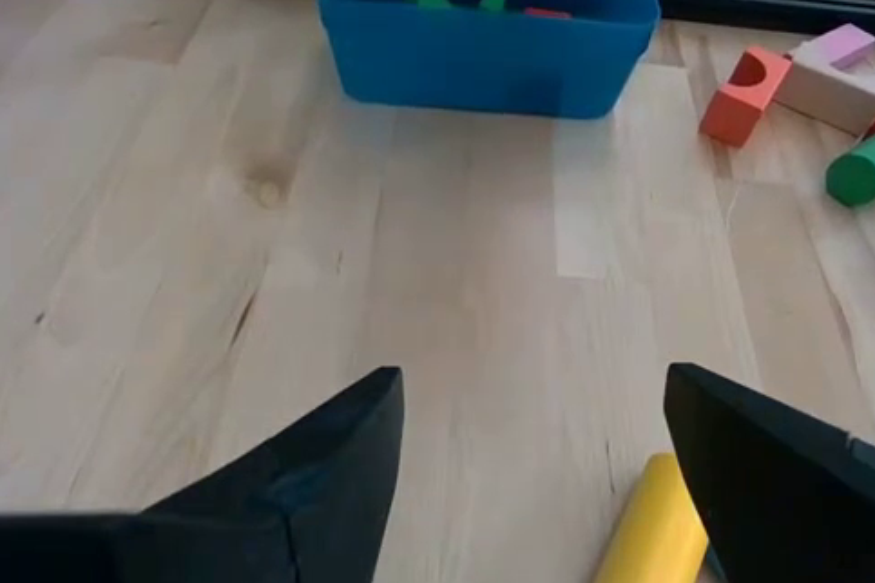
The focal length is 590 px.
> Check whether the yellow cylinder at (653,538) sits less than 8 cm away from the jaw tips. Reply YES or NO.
NO
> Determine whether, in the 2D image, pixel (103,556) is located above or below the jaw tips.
below
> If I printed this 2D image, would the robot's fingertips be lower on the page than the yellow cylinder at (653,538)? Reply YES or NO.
NO
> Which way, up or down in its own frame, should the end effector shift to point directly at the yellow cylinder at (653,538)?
down
